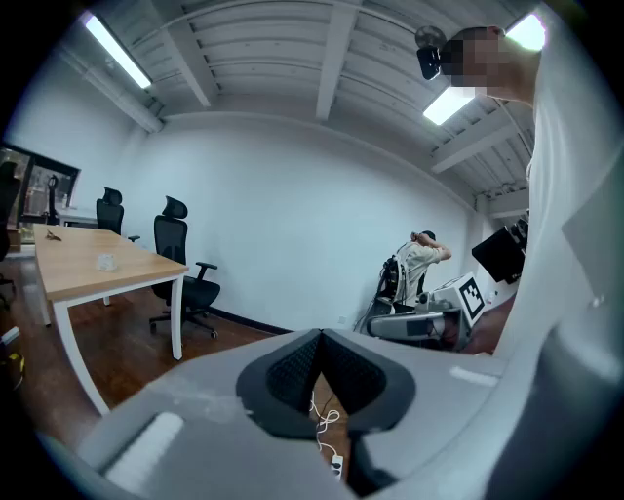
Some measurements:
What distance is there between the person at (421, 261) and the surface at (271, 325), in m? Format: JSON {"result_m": 1.77}
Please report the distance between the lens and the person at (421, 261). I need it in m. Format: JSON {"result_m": 1.18}
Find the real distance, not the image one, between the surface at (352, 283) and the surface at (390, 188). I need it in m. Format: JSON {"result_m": 1.36}
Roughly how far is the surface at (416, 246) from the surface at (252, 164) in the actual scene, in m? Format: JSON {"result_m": 2.05}
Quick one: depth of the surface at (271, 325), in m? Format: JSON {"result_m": 1.65}
